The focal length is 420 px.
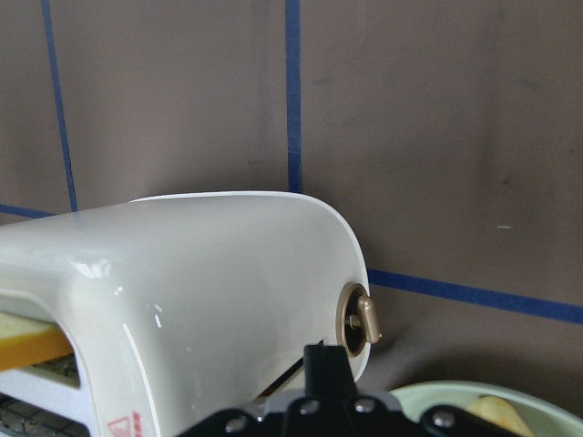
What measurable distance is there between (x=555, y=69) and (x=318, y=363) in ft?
0.566

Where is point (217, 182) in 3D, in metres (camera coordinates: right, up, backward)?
(-0.056, 0.027, -0.312)

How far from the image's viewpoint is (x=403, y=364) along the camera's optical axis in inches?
10.65

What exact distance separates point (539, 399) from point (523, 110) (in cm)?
14.7

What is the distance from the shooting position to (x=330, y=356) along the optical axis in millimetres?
145

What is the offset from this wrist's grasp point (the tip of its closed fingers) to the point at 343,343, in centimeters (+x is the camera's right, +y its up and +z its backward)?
(1.3, -0.4, -5.0)

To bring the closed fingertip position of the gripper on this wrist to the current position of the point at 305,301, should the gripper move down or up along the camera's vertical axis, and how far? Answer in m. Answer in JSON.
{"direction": "up", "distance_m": 0.020}

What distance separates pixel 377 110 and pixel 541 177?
9.1 cm

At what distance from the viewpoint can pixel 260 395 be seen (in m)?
0.158

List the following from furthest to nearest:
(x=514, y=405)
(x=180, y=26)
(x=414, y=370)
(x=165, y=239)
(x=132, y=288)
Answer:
(x=180, y=26) > (x=414, y=370) > (x=514, y=405) > (x=165, y=239) > (x=132, y=288)

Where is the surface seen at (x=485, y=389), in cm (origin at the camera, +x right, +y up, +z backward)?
(10.3, -9.2, -22.7)

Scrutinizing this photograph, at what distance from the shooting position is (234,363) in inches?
5.80

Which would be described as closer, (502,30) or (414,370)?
(502,30)

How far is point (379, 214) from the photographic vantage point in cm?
25.6

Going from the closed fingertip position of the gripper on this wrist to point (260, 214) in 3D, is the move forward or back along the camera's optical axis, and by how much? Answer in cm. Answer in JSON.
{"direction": "forward", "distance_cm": 4.7}

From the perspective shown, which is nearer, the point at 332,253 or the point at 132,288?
the point at 132,288

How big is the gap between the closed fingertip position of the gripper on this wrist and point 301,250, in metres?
0.060

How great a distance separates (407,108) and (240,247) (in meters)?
0.125

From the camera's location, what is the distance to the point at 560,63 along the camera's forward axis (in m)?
0.194

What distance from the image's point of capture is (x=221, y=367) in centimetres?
14.3

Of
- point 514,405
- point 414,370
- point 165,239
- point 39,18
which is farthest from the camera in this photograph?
point 39,18

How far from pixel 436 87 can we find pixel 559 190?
80 millimetres

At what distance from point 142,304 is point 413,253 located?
165 millimetres

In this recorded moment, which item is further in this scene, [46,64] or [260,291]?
[46,64]

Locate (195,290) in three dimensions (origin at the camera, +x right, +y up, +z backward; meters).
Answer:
(-0.034, -0.025, -0.148)

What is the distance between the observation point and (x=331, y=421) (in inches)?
4.26

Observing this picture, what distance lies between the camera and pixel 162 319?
0.135 meters
